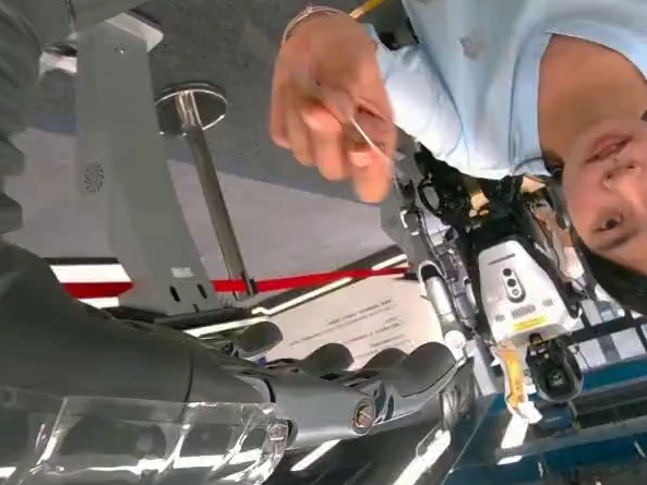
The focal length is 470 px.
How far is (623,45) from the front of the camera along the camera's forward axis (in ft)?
1.89

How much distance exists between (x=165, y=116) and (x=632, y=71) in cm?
184.3

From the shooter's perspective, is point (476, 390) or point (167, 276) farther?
point (476, 390)

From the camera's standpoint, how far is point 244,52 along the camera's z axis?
187.2cm

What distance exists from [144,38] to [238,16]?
0.34 meters

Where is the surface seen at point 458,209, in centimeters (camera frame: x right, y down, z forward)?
(53.6, -13.0, 185.1)

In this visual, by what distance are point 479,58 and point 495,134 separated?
4.34 inches

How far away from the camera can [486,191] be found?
182.0 centimetres

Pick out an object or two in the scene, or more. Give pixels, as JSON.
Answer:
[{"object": "card", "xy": [362, 142]}]

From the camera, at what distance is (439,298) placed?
6.164ft

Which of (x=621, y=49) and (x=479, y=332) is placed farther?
(x=479, y=332)

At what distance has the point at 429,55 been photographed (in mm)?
684

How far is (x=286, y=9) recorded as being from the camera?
1.73m

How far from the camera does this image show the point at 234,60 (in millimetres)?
1899

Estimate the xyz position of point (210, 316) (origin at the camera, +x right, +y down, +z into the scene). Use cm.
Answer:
(-31.0, 20.4, 130.7)

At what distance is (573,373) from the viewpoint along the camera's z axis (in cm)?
169.0

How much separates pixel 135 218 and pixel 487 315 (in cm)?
124.1

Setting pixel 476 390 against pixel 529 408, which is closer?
pixel 529 408
